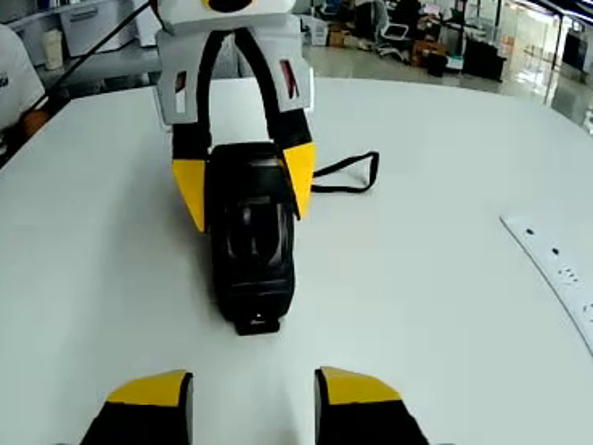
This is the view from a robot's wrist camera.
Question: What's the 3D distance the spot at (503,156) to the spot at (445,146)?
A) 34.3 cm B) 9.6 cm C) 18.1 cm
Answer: B

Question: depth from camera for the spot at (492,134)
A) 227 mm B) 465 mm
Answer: B

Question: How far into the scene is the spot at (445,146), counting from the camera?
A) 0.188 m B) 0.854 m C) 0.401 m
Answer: C

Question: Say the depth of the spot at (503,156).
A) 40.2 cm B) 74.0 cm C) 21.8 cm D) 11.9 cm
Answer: A

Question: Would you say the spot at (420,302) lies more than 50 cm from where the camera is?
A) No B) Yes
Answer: A

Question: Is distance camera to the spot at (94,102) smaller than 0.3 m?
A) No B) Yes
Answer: A

